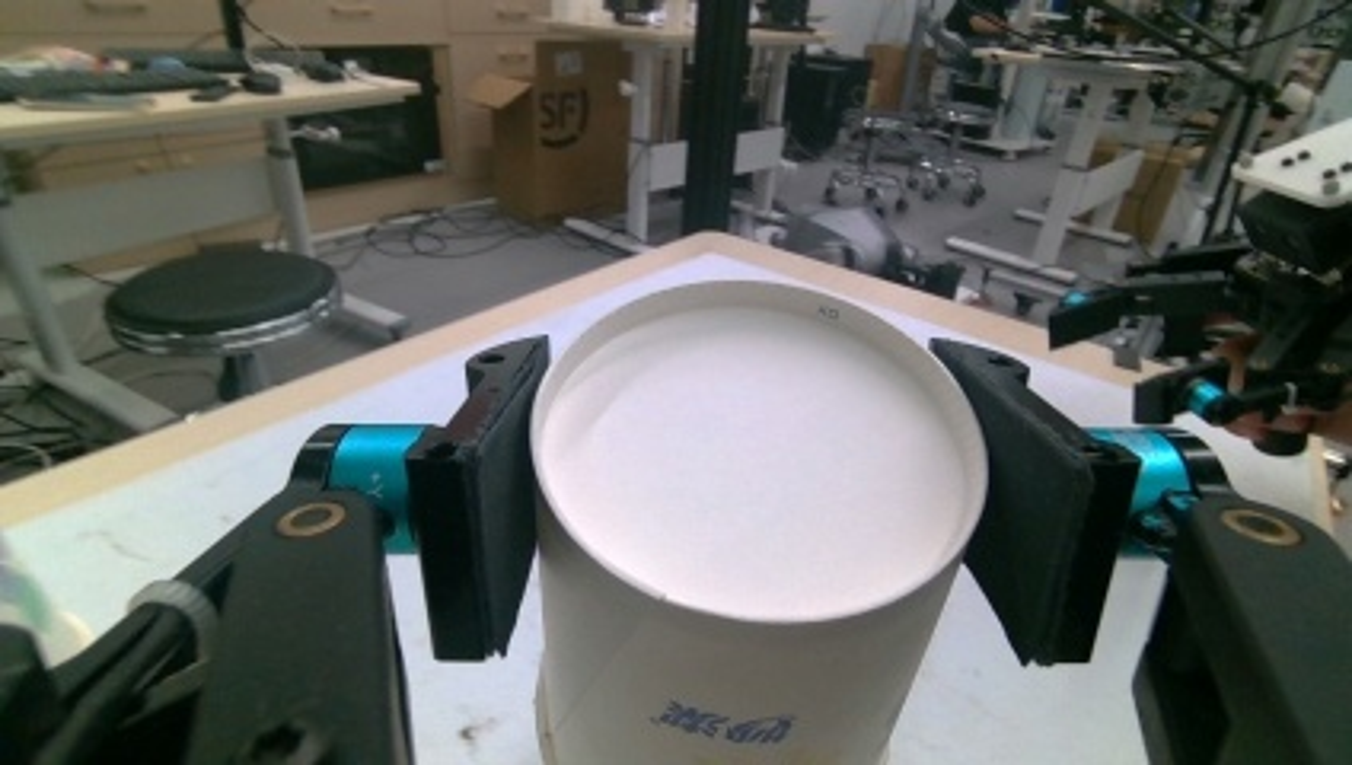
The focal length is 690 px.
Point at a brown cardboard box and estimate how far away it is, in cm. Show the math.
Location: (559, 109)
Edges: (548, 43), (548, 218)
Apparent size = 218 - 43 = 175 px
Real size ≈ 61.6 cm
Depth = focal length · real size / apparent size = 690 · 61.6 / 175 = 242.9 cm
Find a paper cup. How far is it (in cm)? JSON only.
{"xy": [757, 447], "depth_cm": 9.1}
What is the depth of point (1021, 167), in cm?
430.8
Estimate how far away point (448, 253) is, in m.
2.430
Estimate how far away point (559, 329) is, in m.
0.537
